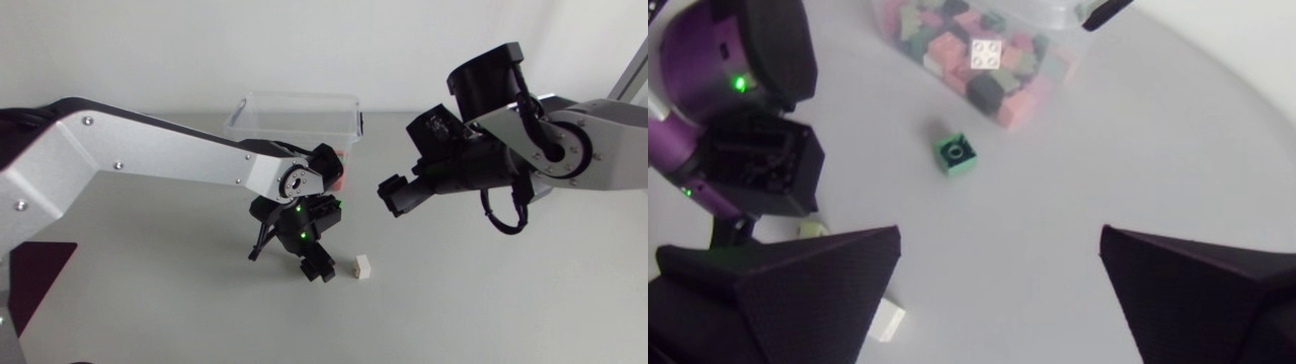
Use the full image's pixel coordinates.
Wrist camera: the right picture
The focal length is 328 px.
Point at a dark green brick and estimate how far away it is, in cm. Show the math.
Position in the image: (958, 153)
Endpoints: (938, 161), (971, 145)
Size in pixels = √((971 - 938)² + (161 - 145)²) = 37 px
Physical size ≈ 3.5 cm
Distance from the camera = focal length · physical size / size in pixels = 328 · 3.5 / 37 = 31.0 cm
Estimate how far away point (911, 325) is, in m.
0.235
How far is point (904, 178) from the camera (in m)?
0.306
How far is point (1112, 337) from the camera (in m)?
0.248
